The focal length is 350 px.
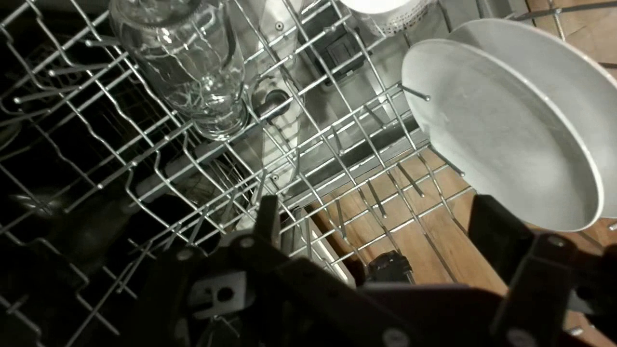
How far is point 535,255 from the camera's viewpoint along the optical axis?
0.102 metres

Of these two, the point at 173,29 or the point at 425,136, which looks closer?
the point at 173,29

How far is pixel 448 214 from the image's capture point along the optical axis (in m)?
0.446

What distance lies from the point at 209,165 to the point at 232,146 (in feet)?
0.111

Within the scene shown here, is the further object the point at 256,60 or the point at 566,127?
the point at 256,60

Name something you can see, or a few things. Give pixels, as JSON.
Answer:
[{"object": "clear glass bottle", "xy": [187, 72]}]

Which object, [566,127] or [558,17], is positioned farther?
[558,17]

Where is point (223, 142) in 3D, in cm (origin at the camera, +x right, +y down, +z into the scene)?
(-9.2, -3.4, 37.4)

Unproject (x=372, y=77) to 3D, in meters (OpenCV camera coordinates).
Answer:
(0.070, -0.110, 0.402)

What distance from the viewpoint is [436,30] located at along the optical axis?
352 millimetres

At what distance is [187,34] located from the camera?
0.734ft

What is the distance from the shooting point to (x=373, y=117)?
14.69 inches

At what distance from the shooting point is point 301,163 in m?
0.440

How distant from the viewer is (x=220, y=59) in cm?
25.6

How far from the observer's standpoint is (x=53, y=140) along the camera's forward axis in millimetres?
397

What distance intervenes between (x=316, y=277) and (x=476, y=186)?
33.4 centimetres

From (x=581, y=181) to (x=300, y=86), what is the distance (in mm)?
275

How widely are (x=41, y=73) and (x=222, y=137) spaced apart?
0.193m
